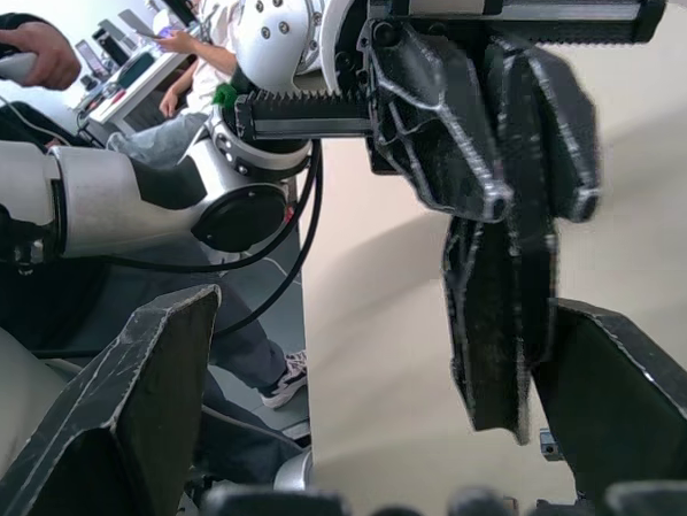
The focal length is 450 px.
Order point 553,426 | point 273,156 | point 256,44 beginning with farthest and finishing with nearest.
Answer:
point 273,156
point 256,44
point 553,426

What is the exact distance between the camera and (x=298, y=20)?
204 millimetres

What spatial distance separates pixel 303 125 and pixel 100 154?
182 mm

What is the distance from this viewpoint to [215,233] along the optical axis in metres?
0.320

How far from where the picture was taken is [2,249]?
23.7 cm

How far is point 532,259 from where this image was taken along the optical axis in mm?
71

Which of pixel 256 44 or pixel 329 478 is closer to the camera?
pixel 256 44

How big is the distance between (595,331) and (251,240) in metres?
0.289

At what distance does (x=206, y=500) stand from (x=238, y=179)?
265 mm

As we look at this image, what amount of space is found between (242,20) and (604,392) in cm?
22.2

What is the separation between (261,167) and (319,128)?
0.457 ft

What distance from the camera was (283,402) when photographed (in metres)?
1.080

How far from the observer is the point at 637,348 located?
2.69 inches

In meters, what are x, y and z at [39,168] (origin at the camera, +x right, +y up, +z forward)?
(-0.171, 0.050, 0.248)

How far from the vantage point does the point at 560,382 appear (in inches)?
3.09

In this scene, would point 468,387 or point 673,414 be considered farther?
point 468,387

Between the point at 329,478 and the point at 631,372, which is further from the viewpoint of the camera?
the point at 329,478

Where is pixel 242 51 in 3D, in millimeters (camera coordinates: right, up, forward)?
(-52, 106, 227)

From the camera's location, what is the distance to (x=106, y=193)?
0.871 ft

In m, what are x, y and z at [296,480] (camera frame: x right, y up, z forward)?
(-0.040, -0.192, 0.389)

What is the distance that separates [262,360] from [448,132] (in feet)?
3.267

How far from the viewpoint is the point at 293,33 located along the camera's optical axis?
0.209 metres

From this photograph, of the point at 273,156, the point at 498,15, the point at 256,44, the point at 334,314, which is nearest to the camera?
the point at 498,15
